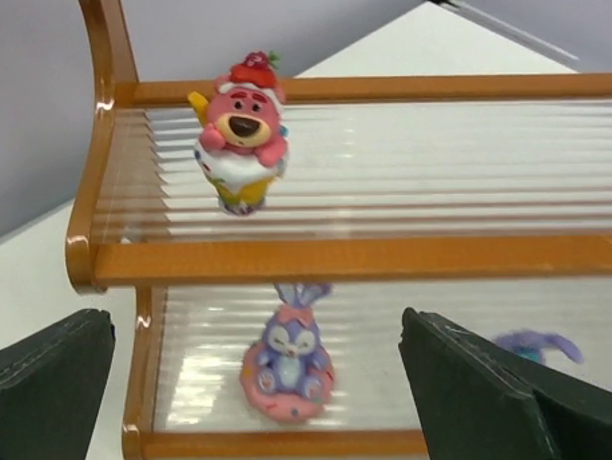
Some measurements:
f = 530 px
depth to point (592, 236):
25.5 centimetres
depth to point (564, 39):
64.8 centimetres
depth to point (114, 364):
36.6 centimetres
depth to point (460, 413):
10.8 centimetres
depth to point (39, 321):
38.5 centimetres
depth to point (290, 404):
33.0 centimetres
